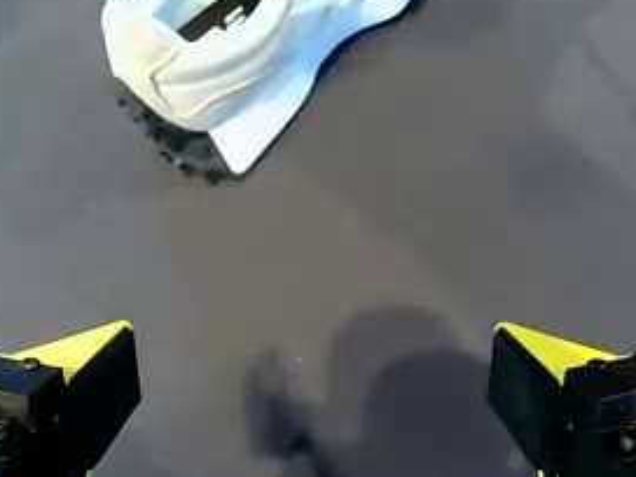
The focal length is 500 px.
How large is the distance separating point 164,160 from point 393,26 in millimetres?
181

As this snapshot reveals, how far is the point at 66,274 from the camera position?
30.3cm

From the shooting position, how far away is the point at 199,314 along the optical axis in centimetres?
27.9

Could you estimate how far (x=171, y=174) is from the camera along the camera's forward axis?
310 millimetres

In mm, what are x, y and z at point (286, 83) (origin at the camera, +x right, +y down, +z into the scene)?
(-19, -91, 279)

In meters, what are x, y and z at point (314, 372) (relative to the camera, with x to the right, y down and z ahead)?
(-0.002, 0.072, 0.258)

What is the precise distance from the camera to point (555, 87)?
278mm

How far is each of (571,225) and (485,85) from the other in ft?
0.341

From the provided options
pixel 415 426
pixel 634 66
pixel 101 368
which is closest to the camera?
pixel 101 368

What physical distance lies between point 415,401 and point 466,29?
237mm

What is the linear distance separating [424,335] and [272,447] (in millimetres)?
100

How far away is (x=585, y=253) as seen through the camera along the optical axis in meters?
0.247

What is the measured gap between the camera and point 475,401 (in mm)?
238

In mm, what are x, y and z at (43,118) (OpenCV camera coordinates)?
(-225, -89, 351)

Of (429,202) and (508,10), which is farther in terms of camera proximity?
(508,10)

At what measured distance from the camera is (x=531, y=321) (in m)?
0.243

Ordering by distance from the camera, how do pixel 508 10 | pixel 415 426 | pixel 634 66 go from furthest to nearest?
pixel 508 10 → pixel 634 66 → pixel 415 426

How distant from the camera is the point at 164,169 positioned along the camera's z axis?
0.312m

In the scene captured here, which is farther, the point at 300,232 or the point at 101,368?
the point at 300,232

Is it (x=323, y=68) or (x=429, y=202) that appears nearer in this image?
(x=429, y=202)

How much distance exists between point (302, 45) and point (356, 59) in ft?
0.183

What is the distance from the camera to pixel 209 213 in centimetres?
29.7

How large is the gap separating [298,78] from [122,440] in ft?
0.801
